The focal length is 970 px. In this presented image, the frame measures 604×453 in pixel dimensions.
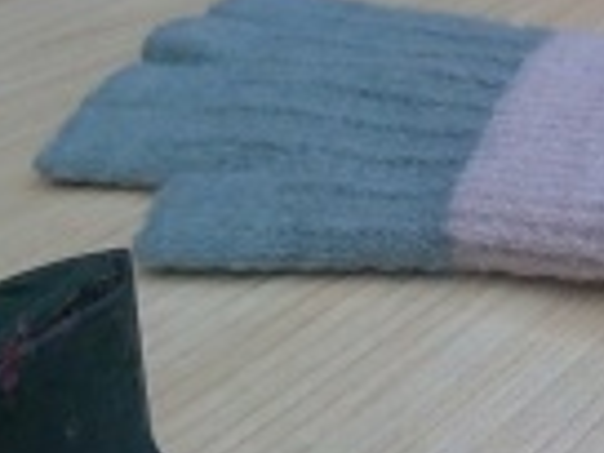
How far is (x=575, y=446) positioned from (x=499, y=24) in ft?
0.431

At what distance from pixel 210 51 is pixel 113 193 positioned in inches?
1.99

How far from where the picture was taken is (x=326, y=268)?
0.198 meters

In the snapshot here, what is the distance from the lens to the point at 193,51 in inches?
10.35

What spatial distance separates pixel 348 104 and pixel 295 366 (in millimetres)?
75

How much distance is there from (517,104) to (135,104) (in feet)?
0.309

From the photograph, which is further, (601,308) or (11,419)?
(601,308)

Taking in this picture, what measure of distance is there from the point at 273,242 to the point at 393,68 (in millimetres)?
62

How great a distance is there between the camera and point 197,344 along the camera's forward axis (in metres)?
0.188

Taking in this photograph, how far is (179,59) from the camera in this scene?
0.868 feet

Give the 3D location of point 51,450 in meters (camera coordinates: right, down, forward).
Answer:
(-0.020, 0.018, 0.084)

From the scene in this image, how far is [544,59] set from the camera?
224 mm

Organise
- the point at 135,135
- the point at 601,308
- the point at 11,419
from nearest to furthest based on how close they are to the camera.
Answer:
the point at 11,419, the point at 601,308, the point at 135,135

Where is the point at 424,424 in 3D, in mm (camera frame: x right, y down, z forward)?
(21, 33, 162)

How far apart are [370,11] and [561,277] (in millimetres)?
113

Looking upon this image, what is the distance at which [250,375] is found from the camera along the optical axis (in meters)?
0.179

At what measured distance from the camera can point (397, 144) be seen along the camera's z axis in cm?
21.3

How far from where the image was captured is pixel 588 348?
16.8cm

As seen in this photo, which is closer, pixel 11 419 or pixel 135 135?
pixel 11 419

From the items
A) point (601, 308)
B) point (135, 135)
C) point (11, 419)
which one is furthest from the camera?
point (135, 135)

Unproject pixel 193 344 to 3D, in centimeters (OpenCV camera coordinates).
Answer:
(-1.9, 2.2, 18.9)

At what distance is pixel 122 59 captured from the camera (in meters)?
0.287

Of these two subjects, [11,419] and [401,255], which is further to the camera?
[401,255]
